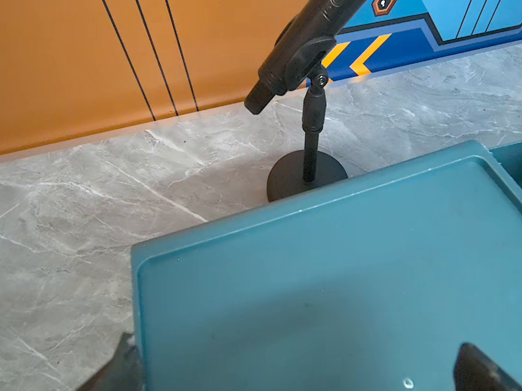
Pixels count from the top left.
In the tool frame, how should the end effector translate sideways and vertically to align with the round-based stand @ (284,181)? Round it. You'd move 2 cm left and 11 cm down.
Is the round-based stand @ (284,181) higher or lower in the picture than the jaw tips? The round-based stand @ (284,181) is higher in the picture.
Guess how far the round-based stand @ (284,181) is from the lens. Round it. About 43 cm from the camera.
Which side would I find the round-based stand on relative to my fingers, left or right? Should be left.
